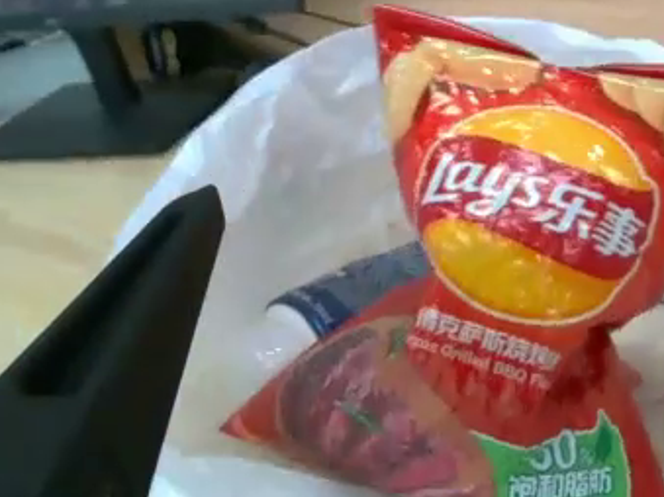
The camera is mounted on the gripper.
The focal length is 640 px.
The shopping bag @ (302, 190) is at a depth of 28.2 cm.
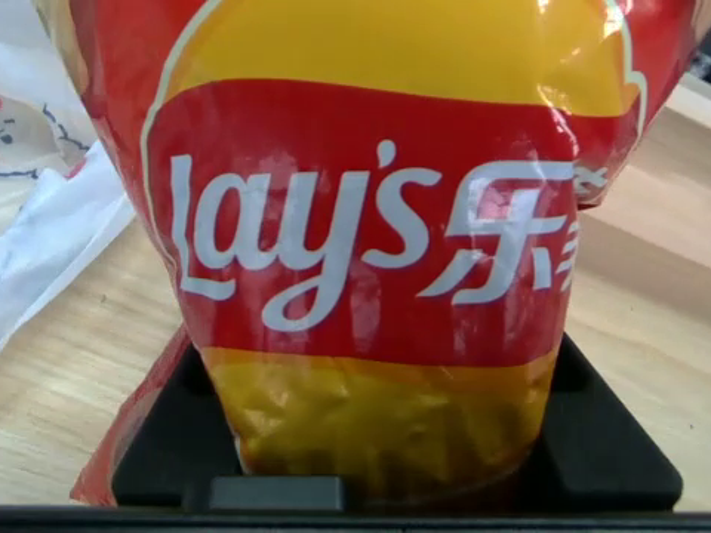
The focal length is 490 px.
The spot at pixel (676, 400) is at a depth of 39.4 cm.
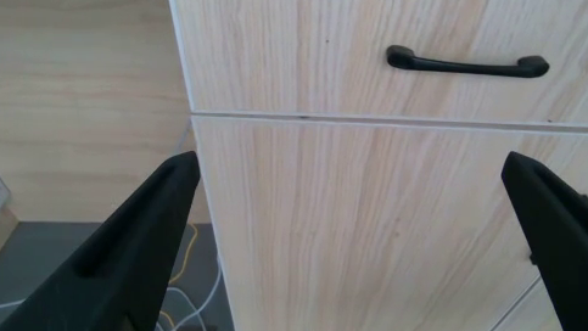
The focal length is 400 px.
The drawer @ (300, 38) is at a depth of 30.2 cm.
